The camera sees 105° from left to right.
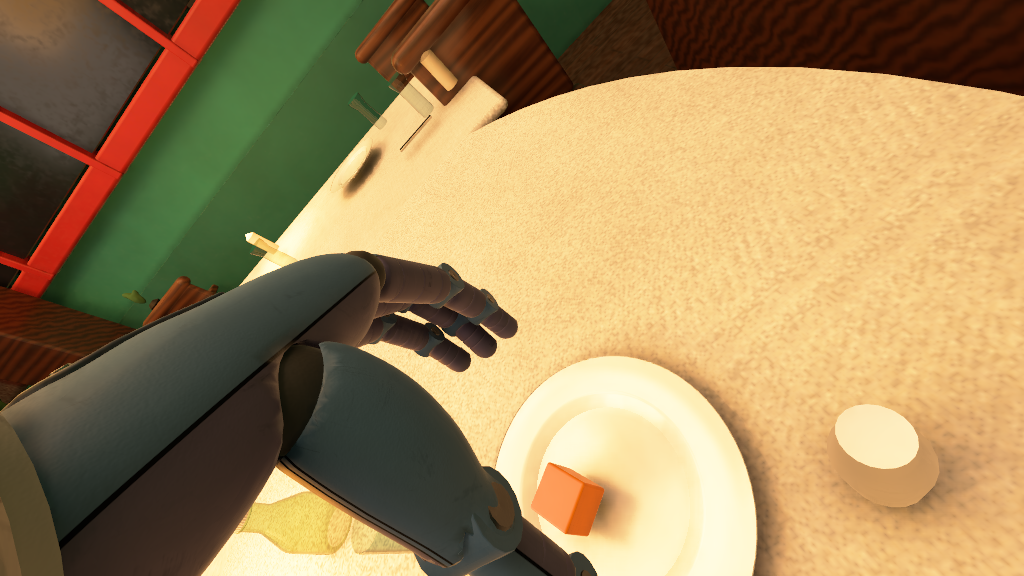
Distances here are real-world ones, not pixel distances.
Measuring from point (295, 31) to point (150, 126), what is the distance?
3.079ft

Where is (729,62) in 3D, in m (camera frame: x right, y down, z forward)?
(0.647, -0.671, 1.183)

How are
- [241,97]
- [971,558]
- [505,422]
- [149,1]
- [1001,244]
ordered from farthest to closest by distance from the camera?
[241,97]
[149,1]
[505,422]
[1001,244]
[971,558]

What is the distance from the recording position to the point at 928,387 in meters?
0.32

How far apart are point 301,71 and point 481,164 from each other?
2.01 meters

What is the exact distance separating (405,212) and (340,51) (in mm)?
1746

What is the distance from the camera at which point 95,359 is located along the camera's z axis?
0.07m

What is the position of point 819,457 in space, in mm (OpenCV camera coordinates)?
(264, 145, 341)

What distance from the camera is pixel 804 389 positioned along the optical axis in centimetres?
36.9

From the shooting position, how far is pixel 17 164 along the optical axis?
2098mm

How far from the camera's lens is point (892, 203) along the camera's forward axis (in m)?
0.39

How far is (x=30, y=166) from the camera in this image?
2.12 metres

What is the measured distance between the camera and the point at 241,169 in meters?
2.50

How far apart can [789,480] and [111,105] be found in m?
3.12

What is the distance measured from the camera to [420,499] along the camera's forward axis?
3.32 inches

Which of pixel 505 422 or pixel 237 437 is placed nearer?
pixel 237 437

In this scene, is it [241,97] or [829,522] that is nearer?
[829,522]

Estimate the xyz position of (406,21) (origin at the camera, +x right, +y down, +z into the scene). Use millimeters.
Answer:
(-511, -1291, 1926)

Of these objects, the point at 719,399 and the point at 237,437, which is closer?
the point at 237,437

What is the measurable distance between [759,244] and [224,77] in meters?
2.84

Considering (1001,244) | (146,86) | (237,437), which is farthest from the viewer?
(146,86)

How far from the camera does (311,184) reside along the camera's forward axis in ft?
8.81

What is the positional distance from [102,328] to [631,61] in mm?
3691
